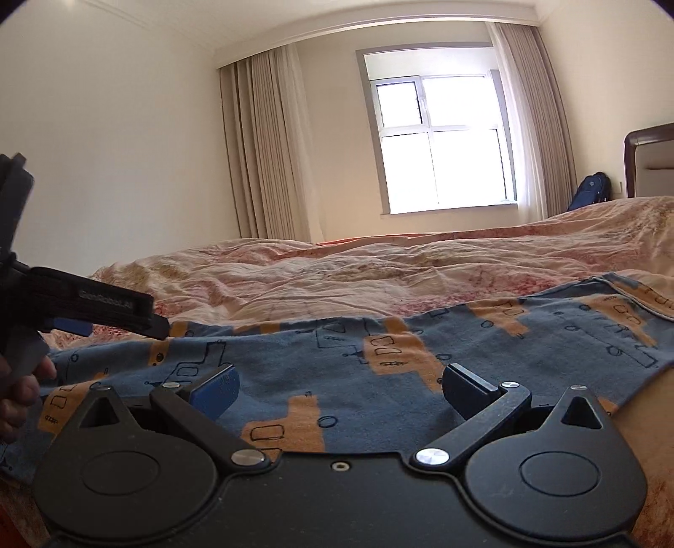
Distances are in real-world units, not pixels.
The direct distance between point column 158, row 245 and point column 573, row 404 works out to 2.188 m.
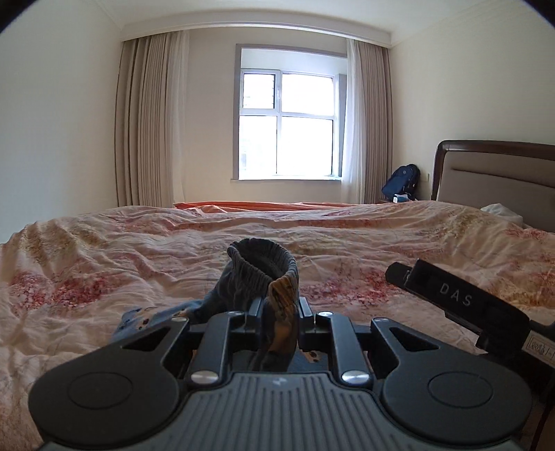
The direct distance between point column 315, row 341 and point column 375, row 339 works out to 0.024 m.
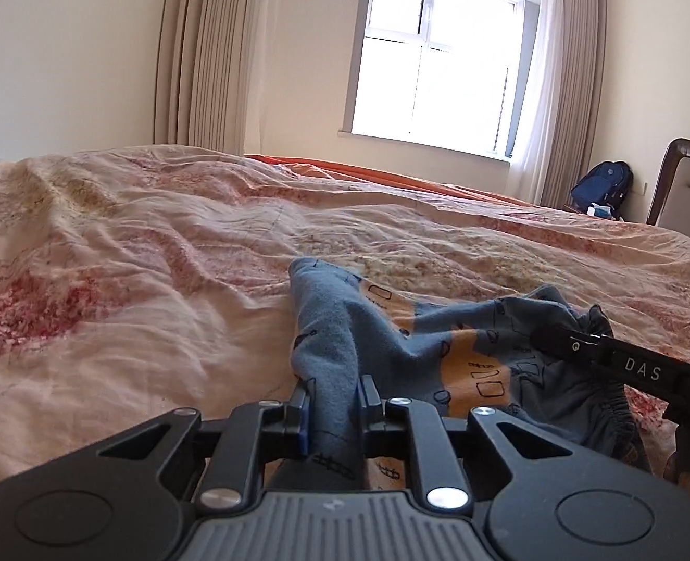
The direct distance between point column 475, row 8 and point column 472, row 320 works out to 3.715 m.
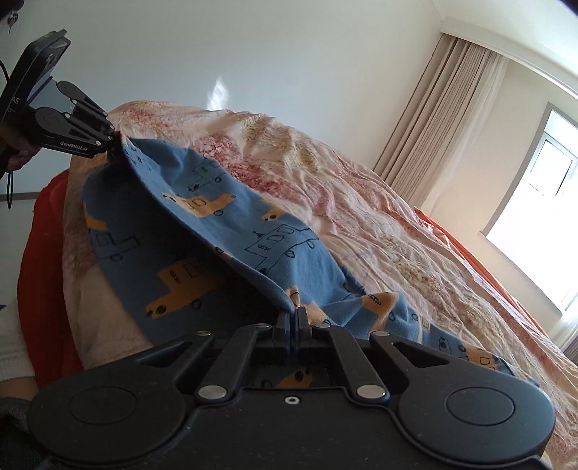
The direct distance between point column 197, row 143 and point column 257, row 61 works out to 1.260 m.
